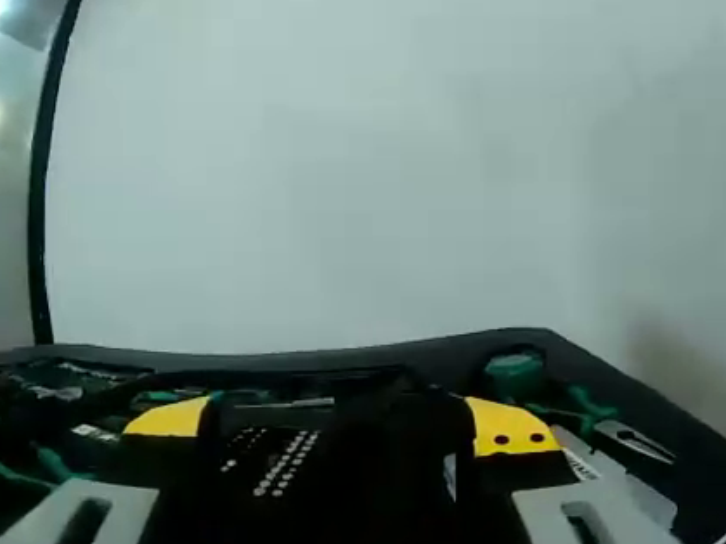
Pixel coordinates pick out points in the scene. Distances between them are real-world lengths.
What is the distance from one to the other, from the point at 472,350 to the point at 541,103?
0.427 meters

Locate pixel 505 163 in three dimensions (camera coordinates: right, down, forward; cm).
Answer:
(23.5, -17.2, 54.9)

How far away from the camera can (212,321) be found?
675 mm

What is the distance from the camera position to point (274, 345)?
65.0 cm

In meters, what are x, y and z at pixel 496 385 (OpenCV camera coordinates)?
(0.106, 0.092, 0.270)

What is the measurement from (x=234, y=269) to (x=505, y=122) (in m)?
0.551

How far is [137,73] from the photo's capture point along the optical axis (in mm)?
699

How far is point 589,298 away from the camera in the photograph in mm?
533

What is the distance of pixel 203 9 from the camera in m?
0.655

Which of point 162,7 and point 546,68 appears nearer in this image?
point 546,68

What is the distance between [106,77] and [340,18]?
0.689 m

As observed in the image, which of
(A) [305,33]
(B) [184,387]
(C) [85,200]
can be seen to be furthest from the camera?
(C) [85,200]

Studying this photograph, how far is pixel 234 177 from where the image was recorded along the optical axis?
650 millimetres

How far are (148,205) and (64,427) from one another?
624mm

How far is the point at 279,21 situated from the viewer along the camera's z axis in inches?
24.28

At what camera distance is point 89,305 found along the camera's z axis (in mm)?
751

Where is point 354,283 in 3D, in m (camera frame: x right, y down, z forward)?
(-0.014, 0.019, 0.615)

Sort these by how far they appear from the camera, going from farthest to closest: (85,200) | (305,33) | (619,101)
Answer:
(85,200) → (305,33) → (619,101)

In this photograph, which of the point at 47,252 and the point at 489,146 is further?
the point at 47,252

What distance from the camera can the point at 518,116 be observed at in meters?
0.536

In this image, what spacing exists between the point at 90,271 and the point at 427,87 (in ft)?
2.897

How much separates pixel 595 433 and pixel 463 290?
429 mm

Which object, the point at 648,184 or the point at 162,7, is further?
the point at 162,7
